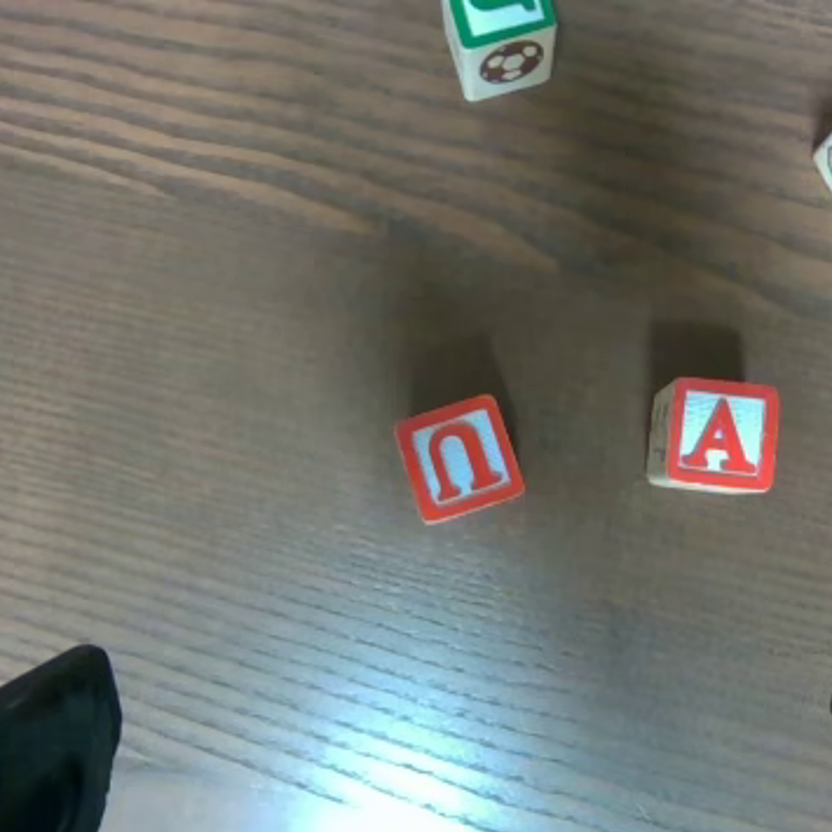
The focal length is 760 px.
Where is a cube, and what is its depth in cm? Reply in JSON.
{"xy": [451, 441], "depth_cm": 21.5}
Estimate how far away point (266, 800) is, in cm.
23.5
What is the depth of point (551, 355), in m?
0.248
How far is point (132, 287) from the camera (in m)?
0.256
